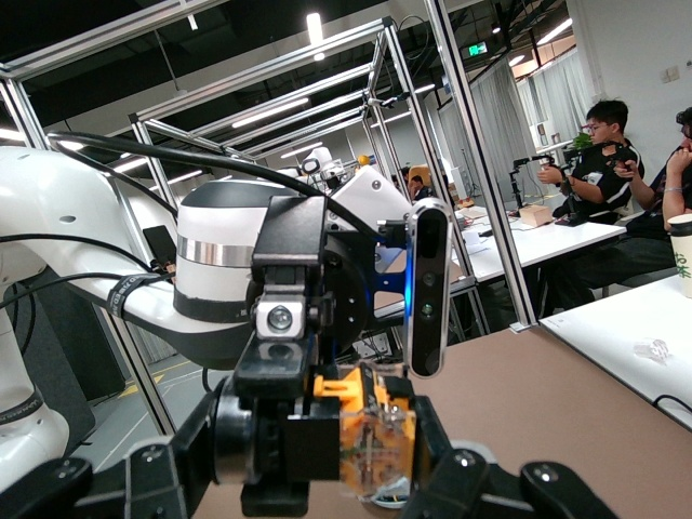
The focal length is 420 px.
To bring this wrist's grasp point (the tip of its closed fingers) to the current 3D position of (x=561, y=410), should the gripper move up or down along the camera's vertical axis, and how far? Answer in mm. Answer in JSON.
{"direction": "down", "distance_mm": 244}

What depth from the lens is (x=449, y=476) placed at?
4.11 inches

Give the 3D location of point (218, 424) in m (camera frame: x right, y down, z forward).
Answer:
(-0.040, 0.050, 0.128)

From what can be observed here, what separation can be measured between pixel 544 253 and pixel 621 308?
0.893 metres

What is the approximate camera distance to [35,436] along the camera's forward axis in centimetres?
61.4

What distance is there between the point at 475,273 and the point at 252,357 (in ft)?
6.424

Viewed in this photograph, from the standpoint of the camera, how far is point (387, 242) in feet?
0.751

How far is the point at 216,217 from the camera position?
26.0 cm

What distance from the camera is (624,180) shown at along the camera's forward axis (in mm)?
2273

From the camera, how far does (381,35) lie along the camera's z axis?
1.870 m

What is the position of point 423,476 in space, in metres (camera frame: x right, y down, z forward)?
(0.023, 0.066, 0.128)

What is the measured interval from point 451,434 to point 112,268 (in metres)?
0.759

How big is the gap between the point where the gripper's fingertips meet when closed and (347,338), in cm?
7.2

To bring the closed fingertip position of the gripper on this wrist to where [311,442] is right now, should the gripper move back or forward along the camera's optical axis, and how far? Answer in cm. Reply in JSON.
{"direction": "back", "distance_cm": 3.7}

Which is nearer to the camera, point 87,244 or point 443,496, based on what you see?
point 443,496

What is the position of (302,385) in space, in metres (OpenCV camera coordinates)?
(-0.014, 0.038, 0.129)

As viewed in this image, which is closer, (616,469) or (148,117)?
(616,469)

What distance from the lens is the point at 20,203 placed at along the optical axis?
390 mm

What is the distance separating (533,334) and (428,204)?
3.705 feet

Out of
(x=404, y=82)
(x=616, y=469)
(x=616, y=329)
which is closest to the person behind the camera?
(x=616, y=469)

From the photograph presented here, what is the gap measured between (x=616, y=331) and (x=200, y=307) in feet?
3.651

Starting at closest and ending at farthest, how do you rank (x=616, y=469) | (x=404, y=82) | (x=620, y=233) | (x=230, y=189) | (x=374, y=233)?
(x=374, y=233)
(x=230, y=189)
(x=616, y=469)
(x=404, y=82)
(x=620, y=233)

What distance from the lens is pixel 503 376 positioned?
3.397 feet

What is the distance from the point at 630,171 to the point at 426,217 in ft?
8.145

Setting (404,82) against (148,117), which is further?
(148,117)

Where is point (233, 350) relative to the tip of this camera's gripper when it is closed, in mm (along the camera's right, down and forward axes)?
(-70, 3, 129)

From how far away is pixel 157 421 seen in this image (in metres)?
1.336
